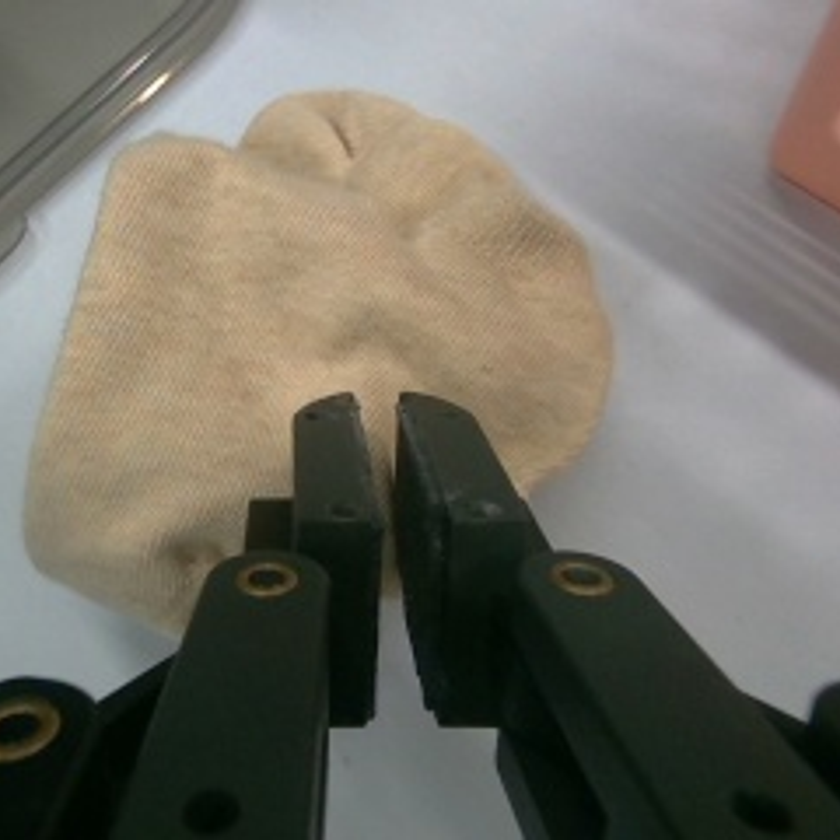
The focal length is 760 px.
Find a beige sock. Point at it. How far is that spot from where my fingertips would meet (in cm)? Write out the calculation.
Where the fingertips would meet: at (376, 477), depth ≈ 11.2 cm
Beige sock: at (313, 351), depth ≈ 12.0 cm
Forward = object depth − fingertip depth = 12.0 − 11.2 = 0.8 cm
Right of the fingertips ≈ -0.9 cm
Down from the fingertips ≈ -1.9 cm
Distance = √(forward² + right² + down²) = √(0.8² + (-0.9)² + (-1.9)²) = 2.2 cm
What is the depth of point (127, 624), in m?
0.14
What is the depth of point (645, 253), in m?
0.15
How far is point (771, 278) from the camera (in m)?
0.14
